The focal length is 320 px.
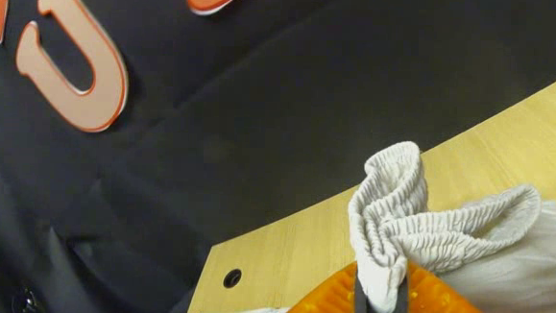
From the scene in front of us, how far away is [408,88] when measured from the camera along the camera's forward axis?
1.171ft

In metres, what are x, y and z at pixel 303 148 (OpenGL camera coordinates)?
(0.037, 0.013, -0.439)

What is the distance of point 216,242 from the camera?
0.672 metres

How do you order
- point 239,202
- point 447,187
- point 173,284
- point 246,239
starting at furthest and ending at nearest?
point 173,284 → point 246,239 → point 239,202 → point 447,187

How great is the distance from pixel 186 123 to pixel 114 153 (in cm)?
19.5

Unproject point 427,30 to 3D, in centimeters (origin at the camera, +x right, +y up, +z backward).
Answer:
(16.6, 16.8, -29.6)

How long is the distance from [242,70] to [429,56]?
0.231 metres

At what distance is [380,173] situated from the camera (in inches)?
6.43

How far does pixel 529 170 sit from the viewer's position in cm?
29.2

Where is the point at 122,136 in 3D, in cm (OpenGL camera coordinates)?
(-27.1, 3.0, -47.7)

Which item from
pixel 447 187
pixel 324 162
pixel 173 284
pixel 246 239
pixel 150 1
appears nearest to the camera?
pixel 150 1

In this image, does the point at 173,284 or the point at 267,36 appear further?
the point at 173,284

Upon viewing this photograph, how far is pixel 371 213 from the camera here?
0.144 metres

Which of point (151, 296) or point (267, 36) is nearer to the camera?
point (267, 36)

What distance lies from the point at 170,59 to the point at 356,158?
1.009ft

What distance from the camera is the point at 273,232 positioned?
1.940 ft

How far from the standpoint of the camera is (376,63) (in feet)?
1.102

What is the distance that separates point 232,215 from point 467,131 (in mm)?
460

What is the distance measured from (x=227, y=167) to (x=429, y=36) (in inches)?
14.32

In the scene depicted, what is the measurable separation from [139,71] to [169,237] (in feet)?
1.464

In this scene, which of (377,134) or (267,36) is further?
(377,134)

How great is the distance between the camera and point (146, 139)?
1.571 feet

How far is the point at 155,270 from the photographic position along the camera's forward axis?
0.758 metres
